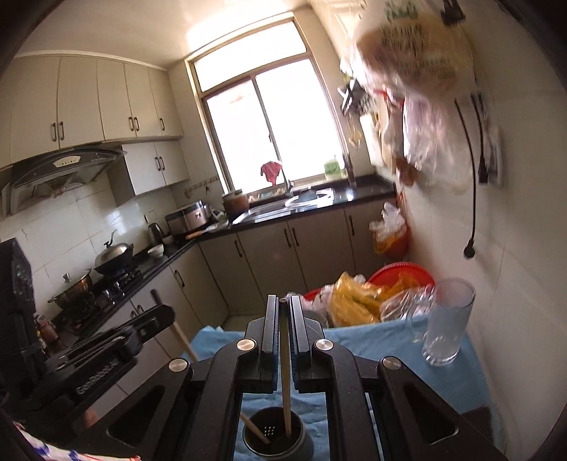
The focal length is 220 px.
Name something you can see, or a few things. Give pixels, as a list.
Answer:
- clear glass mug (445, 323)
- holder (274, 434)

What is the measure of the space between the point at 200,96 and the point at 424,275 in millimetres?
2309

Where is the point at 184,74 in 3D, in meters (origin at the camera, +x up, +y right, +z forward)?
(1.725, -0.960, 1.533)

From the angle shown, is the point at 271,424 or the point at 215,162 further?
the point at 215,162

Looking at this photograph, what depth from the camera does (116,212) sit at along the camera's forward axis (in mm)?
1403

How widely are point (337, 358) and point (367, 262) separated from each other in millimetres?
1422

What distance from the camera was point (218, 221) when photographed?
178.0 cm

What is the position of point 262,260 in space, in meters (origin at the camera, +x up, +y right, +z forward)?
(-0.111, -0.121, 1.538)

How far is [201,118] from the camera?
5.645 feet

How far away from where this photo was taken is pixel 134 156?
130.5cm

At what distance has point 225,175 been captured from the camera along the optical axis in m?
1.99

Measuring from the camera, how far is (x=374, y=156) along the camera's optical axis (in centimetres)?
132.2

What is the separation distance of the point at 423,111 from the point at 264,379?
1.903 feet

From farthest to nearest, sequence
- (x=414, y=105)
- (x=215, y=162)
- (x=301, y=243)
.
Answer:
(x=215, y=162) → (x=301, y=243) → (x=414, y=105)

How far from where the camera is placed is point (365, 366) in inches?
2.71

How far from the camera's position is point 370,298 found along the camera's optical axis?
2.445ft

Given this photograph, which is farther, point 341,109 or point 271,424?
point 341,109

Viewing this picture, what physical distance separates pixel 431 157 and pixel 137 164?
1.79 metres
